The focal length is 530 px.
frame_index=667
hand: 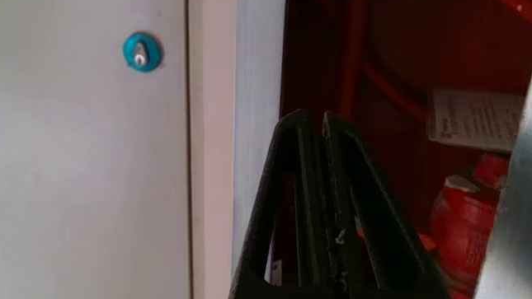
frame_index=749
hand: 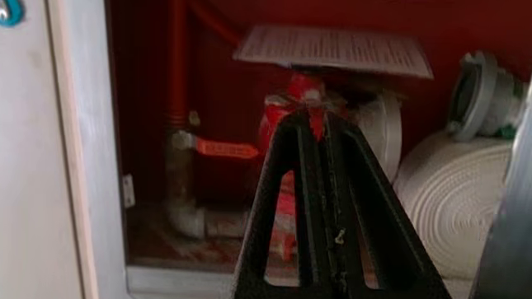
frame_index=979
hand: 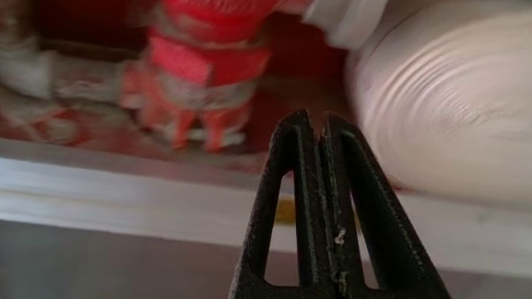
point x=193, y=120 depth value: 429mm
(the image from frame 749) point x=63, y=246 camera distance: 928mm
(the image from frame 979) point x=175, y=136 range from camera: 424mm
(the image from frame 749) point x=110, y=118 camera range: 558mm
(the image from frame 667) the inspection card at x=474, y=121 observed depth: 463mm
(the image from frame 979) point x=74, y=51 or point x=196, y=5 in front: point x=196, y=5
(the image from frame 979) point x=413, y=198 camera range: 454mm
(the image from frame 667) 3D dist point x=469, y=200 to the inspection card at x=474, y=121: 81mm
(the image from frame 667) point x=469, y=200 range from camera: 500mm
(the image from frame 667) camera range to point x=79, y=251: 849mm
